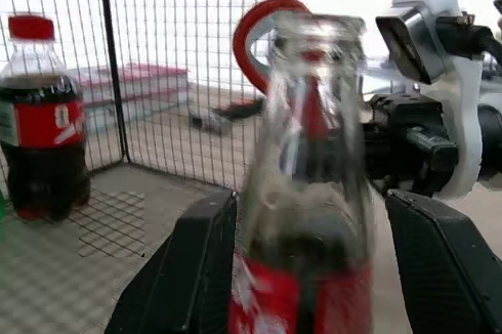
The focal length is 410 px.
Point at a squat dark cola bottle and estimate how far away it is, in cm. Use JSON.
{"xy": [40, 111], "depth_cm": 29.3}
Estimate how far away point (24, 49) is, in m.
0.291
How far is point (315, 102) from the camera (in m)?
0.118
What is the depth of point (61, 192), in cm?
32.7
